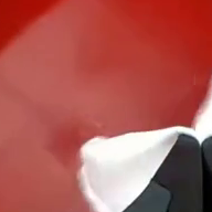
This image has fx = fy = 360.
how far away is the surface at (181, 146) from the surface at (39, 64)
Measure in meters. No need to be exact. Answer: 0.26
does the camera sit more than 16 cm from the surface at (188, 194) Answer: No.
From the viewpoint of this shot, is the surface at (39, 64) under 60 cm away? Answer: Yes.
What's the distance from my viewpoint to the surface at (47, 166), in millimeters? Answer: 297
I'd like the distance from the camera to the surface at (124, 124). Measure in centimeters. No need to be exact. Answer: 30
